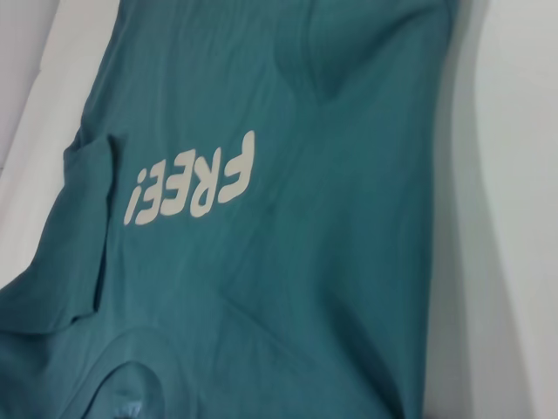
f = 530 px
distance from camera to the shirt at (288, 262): 29.3cm
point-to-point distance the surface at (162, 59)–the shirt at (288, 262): 32.0cm
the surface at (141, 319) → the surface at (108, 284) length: 8.4cm
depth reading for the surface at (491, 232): 24.1cm
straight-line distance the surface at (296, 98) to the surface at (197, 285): 13.7cm
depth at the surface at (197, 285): 34.7cm
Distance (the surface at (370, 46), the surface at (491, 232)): 12.3cm
